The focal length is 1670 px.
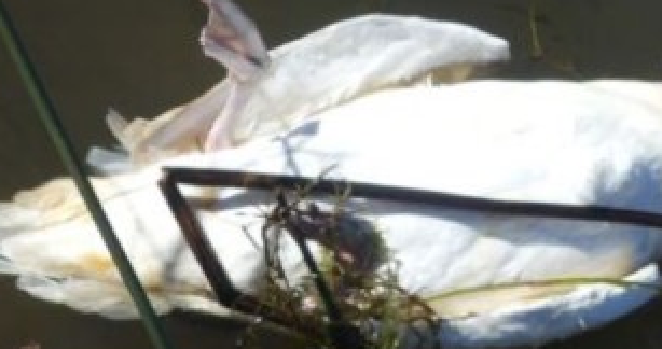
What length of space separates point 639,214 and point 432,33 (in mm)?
645

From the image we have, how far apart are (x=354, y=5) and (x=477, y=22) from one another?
0.35 metres

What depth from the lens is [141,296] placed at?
7.96 ft

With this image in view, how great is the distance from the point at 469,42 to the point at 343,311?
0.76m

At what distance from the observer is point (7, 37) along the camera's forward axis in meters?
2.43

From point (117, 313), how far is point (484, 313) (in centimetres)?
83

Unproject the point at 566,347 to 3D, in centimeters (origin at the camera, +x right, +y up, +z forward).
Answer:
(59, -44, 417)

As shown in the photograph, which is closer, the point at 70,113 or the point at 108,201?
the point at 108,201

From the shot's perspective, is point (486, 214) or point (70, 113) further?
point (70, 113)

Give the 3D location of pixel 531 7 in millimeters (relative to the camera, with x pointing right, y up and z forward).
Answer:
(572, 477, 4745)

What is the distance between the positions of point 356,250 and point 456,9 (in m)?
1.39

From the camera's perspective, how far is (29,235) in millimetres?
3723

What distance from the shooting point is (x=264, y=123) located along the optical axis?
3.84 m

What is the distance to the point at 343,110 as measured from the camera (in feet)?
12.2

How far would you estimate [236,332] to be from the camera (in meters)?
4.05

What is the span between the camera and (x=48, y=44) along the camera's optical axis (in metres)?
4.49

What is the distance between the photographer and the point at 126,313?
12.4 ft

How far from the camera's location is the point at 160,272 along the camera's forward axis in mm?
3634

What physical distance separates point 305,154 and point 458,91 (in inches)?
15.4

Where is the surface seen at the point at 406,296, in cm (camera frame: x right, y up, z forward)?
(16, -26, 352)
